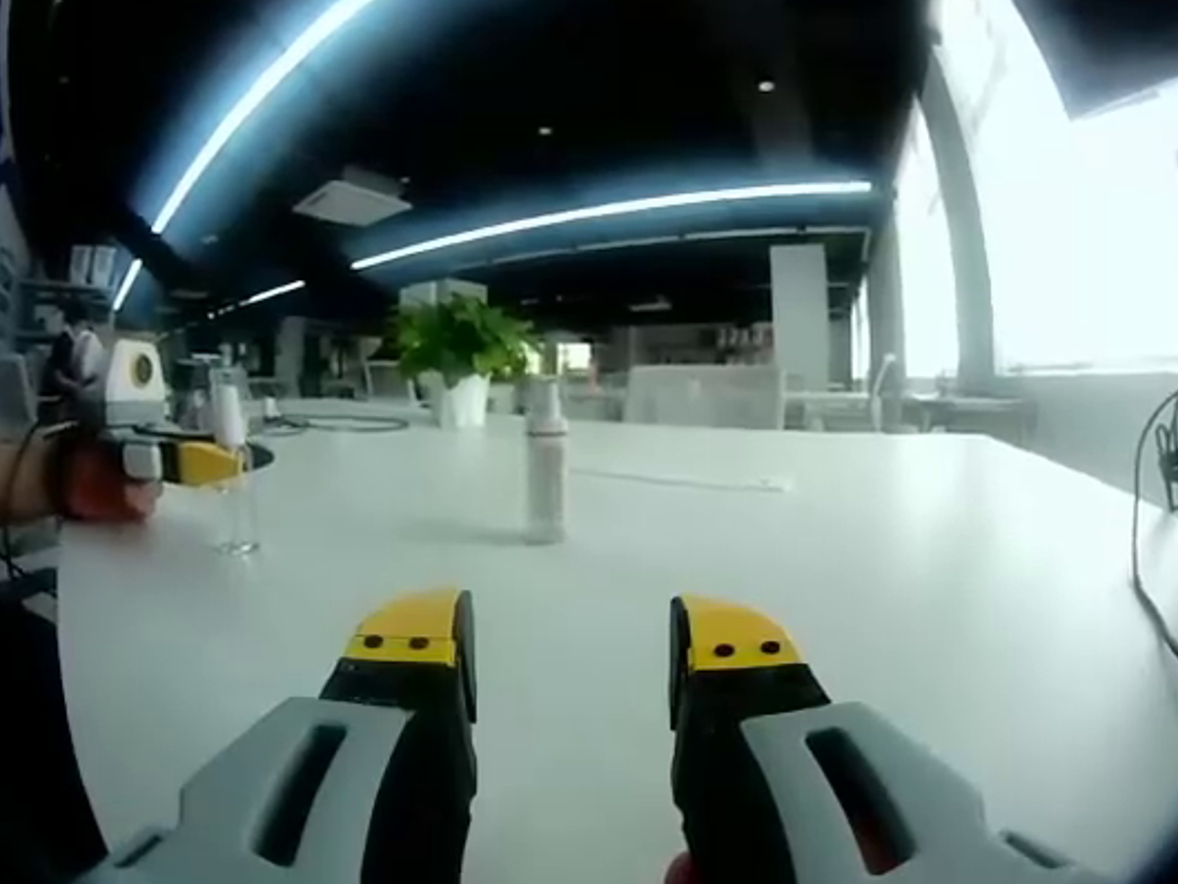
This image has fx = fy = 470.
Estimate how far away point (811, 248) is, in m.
5.12
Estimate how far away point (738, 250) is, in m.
5.10
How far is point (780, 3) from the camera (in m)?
1.78
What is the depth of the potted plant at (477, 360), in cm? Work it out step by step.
Physical span ≈ 28.9 cm
Opposite edges: (399, 360), (524, 360)
Span in the image = 524 − 399 = 125 px
Depth = focal length × physical span / span in the image = 470 × 28.9 / 125 = 108.7 cm
